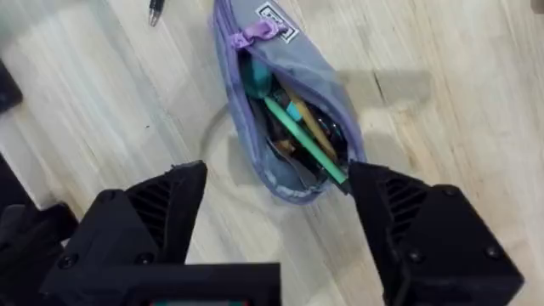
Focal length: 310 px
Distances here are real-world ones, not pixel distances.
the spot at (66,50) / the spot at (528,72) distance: 499 millimeters
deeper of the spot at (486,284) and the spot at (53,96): the spot at (53,96)
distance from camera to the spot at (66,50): 351 millimeters
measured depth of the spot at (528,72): 321 millimeters
